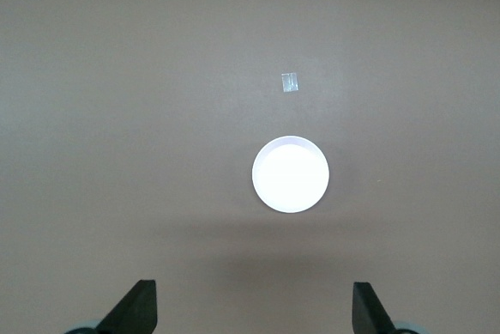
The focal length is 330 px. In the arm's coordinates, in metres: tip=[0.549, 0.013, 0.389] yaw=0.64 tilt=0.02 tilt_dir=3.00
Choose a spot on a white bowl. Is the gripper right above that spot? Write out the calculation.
White bowl: at (291, 175)
Spot straight below the gripper: (275, 182)
Error right in the image ≈ 0.027 m
Error up in the image ≈ 0.011 m
Image right, in the arm's axes = (cos(yaw), sin(yaw)) = (cos(0.64), sin(0.64)) = (0.802, 0.597)
Image up, in the arm's axes = (-sin(yaw), cos(yaw)) = (-0.597, 0.802)
Move = error right × image right + error up × image up = 0.027 × (0.802, 0.597) + 0.011 × (-0.597, 0.802) = (0.015, 0.025) m
Target = tip + move = (0.549, 0.013) + (0.015, 0.025) = (0.564, 0.038) m
Distance to move = √(0.015² + 0.025²) = 0.029 m
Lined up (within 0.02 m)? 0.029 ≥ 0.02, so no
